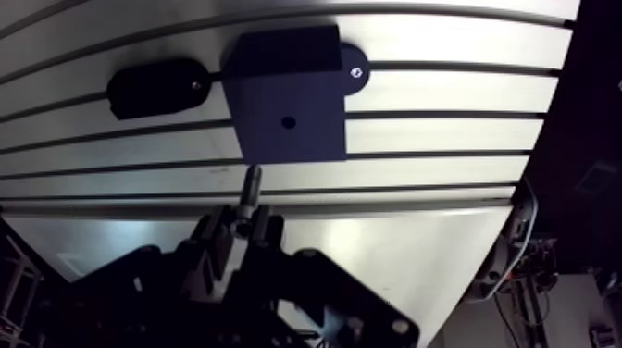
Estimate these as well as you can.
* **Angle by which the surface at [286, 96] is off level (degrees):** 0
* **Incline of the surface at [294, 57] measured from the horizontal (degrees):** 90
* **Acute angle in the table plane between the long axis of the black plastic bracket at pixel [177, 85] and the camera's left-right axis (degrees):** 2
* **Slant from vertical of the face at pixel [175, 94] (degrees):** 66
